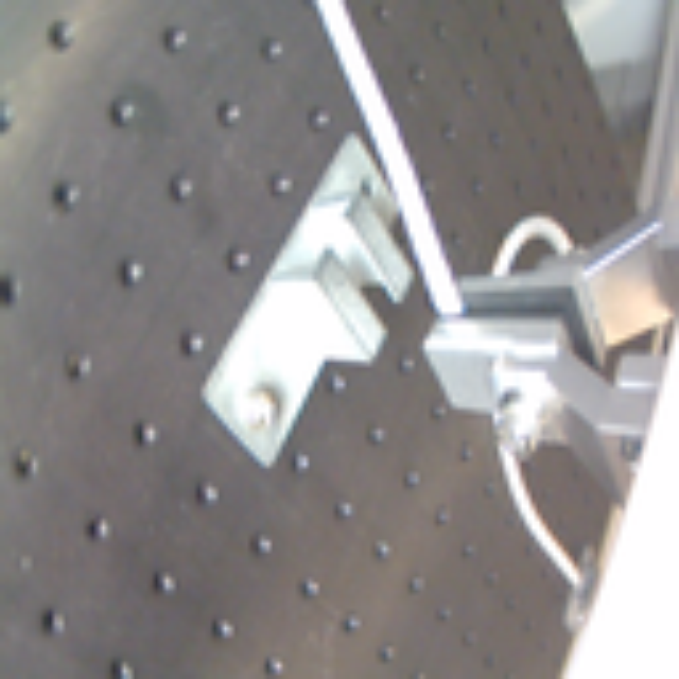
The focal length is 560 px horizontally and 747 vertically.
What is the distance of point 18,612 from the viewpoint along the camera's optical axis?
0.131 m

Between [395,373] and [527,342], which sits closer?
[527,342]

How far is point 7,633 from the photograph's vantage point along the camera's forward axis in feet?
0.422

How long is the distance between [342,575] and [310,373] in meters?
0.060

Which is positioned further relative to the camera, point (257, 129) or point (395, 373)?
point (395, 373)

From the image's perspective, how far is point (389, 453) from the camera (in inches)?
8.39

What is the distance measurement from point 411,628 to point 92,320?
0.160m

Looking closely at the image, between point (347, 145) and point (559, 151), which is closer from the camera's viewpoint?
point (347, 145)

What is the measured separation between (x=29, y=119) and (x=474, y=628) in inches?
9.62

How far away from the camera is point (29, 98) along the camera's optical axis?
0.429ft

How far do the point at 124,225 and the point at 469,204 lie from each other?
5.96 inches

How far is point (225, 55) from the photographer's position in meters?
0.167

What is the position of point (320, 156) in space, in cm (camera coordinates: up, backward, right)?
(4.7, -19.0, -0.5)

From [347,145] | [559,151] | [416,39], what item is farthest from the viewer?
[559,151]

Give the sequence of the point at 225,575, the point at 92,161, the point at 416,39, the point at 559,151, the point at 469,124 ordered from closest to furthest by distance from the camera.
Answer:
1. the point at 92,161
2. the point at 225,575
3. the point at 416,39
4. the point at 469,124
5. the point at 559,151

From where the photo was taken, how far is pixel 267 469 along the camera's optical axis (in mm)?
180

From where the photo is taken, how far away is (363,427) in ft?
0.670

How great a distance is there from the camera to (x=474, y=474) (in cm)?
24.6

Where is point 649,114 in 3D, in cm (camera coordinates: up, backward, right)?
(20.2, -58.0, 37.8)

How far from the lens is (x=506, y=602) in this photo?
10.65 inches

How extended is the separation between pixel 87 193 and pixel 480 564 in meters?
0.208

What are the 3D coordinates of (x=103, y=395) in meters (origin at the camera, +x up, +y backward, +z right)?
(-0.012, -0.146, -0.065)

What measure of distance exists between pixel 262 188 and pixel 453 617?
168 mm
